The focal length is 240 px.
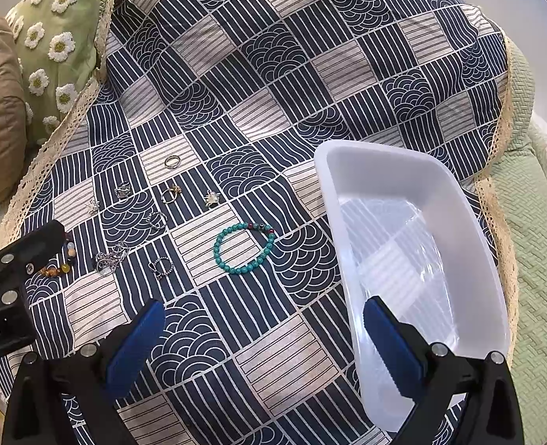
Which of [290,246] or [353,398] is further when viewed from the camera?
[290,246]

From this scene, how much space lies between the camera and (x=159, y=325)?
0.310ft

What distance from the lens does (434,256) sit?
0.901 ft

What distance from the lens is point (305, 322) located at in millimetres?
217

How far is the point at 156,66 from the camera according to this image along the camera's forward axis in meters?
0.296

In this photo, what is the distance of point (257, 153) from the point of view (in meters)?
0.323

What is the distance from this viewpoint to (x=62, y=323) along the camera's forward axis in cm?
17.1

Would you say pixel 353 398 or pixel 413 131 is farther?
pixel 413 131

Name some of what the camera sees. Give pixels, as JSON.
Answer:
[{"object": "turquoise bead bracelet", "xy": [244, 247]}, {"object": "white plastic tray", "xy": [473, 251]}]

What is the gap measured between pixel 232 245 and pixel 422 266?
0.236 m

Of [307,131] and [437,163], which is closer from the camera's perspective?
[437,163]

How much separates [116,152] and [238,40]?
0.246 m

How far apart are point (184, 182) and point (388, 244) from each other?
0.870ft

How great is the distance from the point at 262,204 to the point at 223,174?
0.218 feet

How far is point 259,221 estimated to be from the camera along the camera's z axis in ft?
0.883

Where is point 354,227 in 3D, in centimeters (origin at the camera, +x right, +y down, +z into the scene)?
(9.7, 0.5, 27.9)

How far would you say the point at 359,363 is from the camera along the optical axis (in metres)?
0.139

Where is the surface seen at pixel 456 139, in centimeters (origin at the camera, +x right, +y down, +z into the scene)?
(32.1, -14.6, 31.8)
